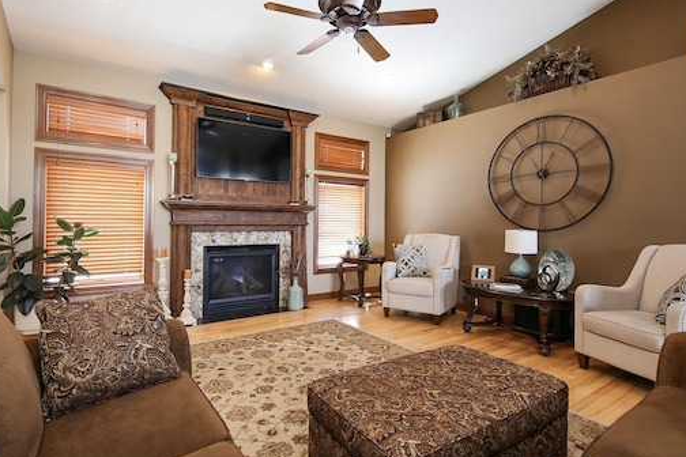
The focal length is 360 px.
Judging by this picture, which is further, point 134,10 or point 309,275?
point 309,275

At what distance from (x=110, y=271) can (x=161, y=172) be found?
47.8 inches

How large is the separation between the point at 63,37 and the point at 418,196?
4554 mm

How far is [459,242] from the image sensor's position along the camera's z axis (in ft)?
14.9

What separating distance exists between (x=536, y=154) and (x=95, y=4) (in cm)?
455

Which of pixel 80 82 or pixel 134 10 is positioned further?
pixel 80 82

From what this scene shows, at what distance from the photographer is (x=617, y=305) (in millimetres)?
3046

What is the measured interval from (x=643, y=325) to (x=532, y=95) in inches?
105

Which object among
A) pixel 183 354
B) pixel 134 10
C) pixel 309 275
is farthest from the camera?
pixel 309 275

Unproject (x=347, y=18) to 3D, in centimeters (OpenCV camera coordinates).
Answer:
(3, -149, 249)

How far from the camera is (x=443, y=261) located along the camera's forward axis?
4.53 meters

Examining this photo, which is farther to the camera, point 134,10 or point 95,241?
point 95,241

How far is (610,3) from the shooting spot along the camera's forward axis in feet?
12.4

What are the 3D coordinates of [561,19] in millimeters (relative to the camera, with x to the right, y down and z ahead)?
(2359, -2268, 3903)

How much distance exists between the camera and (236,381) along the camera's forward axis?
257 centimetres

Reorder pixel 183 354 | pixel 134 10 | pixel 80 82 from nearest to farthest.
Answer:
pixel 183 354
pixel 134 10
pixel 80 82

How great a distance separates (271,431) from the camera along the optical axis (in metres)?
1.99

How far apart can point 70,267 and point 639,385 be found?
4.76 m

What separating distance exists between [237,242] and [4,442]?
3.58m

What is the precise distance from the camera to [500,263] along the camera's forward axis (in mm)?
4439

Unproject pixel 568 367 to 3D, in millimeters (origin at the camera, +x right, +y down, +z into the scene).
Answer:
(1840, 1141, 3020)

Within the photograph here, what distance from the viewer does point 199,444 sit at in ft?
3.87

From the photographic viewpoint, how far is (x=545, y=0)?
355 cm
